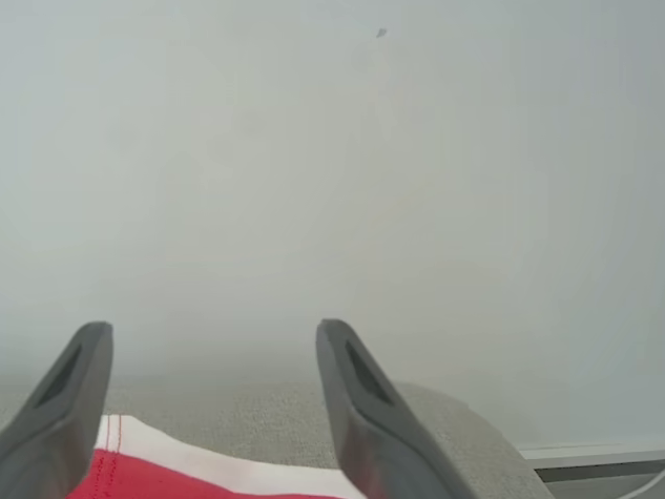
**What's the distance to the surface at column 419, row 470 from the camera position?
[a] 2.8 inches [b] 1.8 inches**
[a]

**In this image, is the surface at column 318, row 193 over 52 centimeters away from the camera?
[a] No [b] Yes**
[a]

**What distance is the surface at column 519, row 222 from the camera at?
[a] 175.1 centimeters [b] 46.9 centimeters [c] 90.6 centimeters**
[b]

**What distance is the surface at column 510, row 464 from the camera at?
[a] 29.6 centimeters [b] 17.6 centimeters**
[a]

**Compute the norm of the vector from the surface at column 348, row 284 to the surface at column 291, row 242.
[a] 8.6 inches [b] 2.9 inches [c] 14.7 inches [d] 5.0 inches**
[b]

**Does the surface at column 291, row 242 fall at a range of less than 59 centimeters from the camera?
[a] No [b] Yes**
[b]

